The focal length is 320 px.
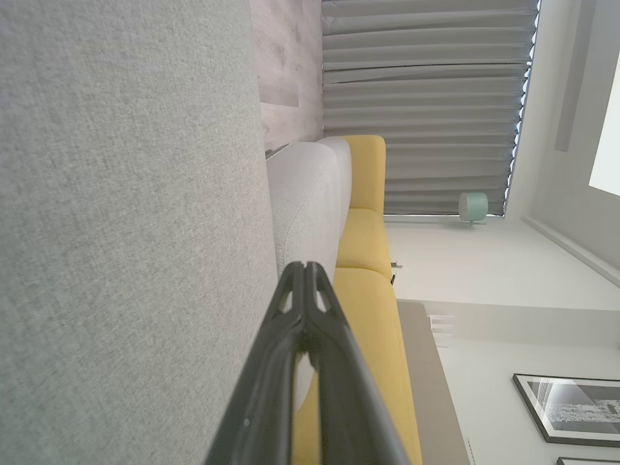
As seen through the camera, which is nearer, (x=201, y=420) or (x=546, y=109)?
(x=201, y=420)

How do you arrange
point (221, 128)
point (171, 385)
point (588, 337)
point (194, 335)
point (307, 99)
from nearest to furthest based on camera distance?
point (171, 385), point (194, 335), point (221, 128), point (588, 337), point (307, 99)

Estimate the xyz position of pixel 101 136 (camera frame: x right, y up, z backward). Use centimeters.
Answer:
(-8.4, 3.9, -12.5)

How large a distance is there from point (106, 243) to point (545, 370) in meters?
2.32

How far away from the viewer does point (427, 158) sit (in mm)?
3554

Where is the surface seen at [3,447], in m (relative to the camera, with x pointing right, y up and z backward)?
(-0.095, -0.067, -0.087)

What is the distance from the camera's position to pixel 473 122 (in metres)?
3.37

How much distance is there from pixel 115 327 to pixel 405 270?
96.82 inches

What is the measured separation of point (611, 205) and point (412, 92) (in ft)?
6.57

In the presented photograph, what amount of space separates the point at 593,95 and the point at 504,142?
0.84m

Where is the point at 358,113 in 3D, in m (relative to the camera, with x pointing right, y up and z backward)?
(0.525, 1.285, -3.494)

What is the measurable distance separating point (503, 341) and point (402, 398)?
4.714 feet

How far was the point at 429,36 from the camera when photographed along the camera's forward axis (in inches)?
124.37

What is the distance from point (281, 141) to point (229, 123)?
5.363 feet

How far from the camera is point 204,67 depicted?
210 mm

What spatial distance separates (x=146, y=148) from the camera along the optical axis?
0.495 ft

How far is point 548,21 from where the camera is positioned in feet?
9.71

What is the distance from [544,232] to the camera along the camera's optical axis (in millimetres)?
3078

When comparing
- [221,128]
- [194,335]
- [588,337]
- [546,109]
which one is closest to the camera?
[194,335]

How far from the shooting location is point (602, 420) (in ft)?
4.61

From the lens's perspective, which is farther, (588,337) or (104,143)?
(588,337)

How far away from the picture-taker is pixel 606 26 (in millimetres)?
2476

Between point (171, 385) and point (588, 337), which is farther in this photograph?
point (588, 337)
